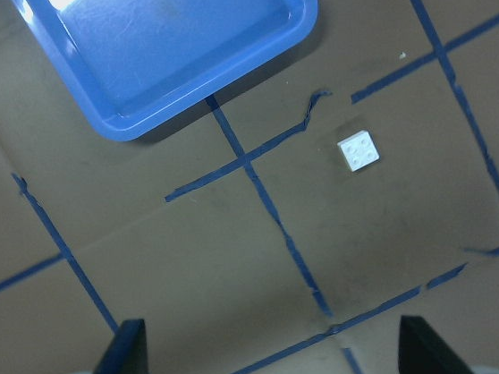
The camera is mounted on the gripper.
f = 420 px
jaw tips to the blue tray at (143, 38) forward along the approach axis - 309 mm
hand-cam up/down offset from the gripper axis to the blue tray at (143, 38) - 174 mm up
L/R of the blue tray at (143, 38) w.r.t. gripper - left
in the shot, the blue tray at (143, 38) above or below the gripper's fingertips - above
